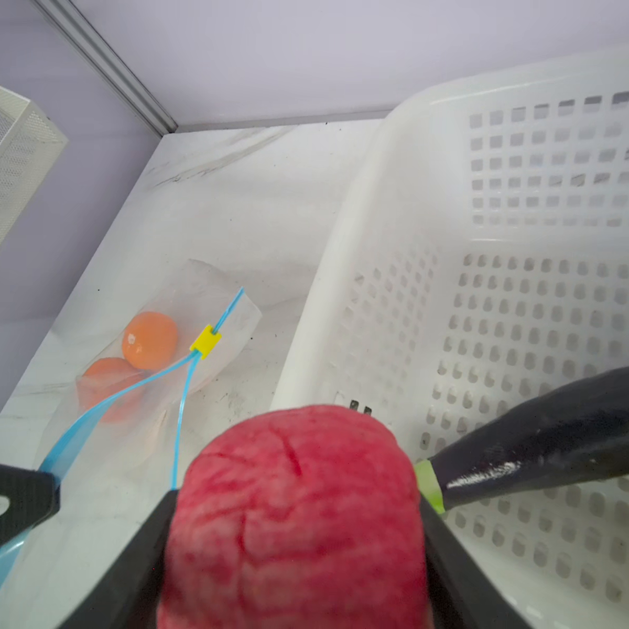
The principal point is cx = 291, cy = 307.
quick one: x, y, z of the pink food from the camera in inches? axes x forward, y right, z down. (2.4, 0.1, 1.5)
